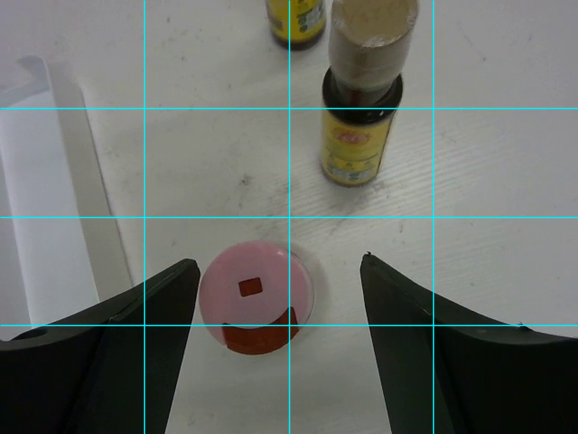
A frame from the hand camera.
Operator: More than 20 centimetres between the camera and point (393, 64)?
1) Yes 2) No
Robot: 2) No
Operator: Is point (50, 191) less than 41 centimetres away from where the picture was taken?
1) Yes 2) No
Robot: 1) Yes
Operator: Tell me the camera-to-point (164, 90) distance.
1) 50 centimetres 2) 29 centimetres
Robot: 2) 29 centimetres
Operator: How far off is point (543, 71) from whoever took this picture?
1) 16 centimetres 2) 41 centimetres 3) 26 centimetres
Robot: 3) 26 centimetres
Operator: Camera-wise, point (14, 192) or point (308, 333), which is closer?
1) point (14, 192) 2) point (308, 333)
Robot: 2) point (308, 333)
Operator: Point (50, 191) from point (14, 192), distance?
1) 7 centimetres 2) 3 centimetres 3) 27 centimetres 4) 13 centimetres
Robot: 2) 3 centimetres
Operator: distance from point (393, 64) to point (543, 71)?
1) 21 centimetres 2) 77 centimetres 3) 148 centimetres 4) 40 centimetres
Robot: 1) 21 centimetres
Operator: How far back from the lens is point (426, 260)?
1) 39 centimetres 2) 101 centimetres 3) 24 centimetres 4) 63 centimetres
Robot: 3) 24 centimetres
